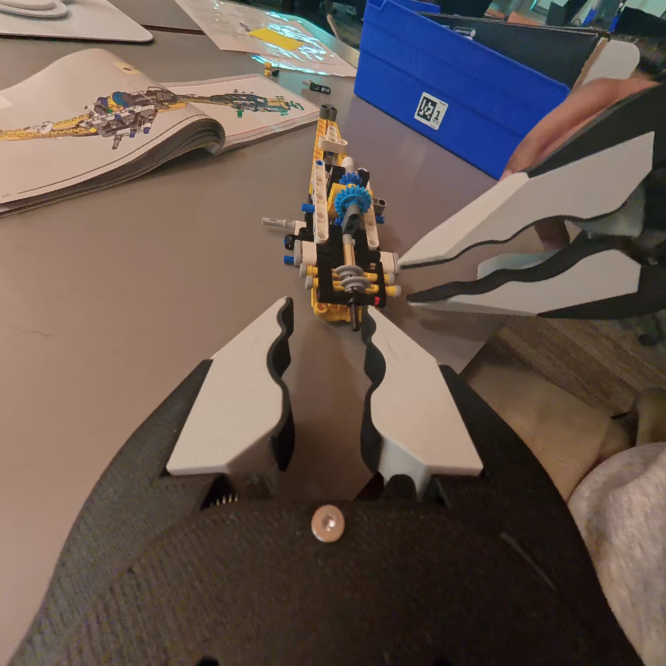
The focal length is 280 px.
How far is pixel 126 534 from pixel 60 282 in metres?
0.161

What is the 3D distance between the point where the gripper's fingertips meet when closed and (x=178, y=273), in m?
0.101

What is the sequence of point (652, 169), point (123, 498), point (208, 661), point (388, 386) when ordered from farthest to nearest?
point (652, 169) → point (388, 386) → point (123, 498) → point (208, 661)

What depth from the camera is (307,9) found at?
138.59 inches

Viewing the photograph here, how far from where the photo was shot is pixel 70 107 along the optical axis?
0.214 metres

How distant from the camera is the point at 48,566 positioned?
0.094 m

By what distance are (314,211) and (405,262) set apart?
68mm

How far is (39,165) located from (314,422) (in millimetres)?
249

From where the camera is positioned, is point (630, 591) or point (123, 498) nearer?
point (123, 498)

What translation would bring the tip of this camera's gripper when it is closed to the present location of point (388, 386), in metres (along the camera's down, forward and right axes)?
(0.031, -0.068, 0.017)

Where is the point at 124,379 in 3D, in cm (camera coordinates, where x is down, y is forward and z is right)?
(2.2, 13.2, -9.9)

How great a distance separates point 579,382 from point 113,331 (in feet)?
5.320

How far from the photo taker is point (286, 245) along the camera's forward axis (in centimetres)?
19.3

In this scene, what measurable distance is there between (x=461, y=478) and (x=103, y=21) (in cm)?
59.8

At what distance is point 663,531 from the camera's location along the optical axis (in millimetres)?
124

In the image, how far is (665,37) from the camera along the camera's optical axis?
93.7 cm

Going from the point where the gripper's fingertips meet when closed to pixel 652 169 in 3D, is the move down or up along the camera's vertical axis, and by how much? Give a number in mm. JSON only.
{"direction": "up", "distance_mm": 51}

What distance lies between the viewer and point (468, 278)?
242 millimetres

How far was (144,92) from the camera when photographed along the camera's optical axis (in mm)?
226

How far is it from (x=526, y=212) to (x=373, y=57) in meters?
0.422

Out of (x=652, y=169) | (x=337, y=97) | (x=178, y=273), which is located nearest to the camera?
(x=652, y=169)

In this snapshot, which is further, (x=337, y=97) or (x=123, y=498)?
(x=337, y=97)

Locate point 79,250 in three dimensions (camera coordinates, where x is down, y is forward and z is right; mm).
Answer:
(-49, 165, -149)

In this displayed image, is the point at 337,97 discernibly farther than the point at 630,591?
Yes

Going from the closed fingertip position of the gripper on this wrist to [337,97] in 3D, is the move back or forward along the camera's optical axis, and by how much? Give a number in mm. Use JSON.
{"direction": "forward", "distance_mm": 256}

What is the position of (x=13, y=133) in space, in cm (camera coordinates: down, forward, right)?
(-14.1, 19.7, -22.5)

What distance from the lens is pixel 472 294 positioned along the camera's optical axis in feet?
0.468
